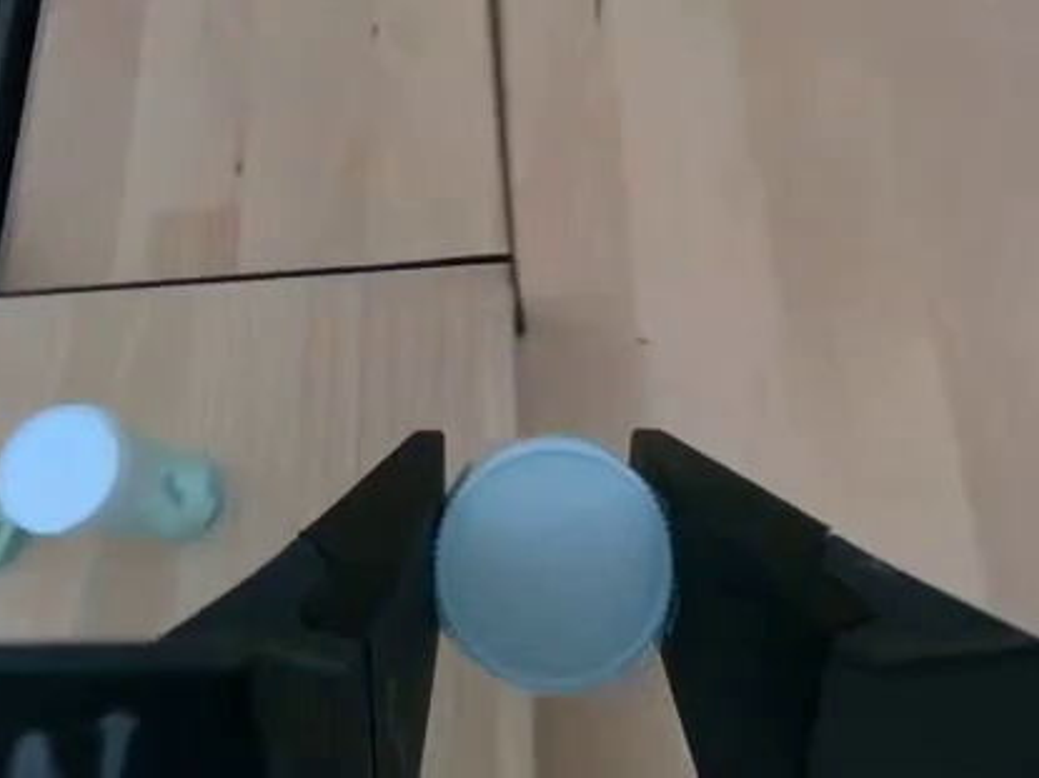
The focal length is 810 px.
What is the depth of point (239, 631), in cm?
5.7
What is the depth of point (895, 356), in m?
0.261
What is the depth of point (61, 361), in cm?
24.1
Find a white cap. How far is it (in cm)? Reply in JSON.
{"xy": [557, 574], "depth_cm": 8.6}
